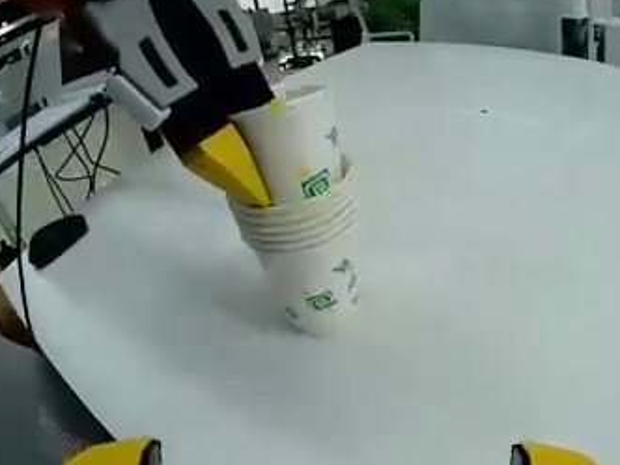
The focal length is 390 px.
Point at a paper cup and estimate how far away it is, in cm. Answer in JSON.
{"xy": [290, 133], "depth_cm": 17.7}
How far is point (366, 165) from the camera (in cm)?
45.7
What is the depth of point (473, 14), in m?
0.942
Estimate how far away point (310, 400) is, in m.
0.232
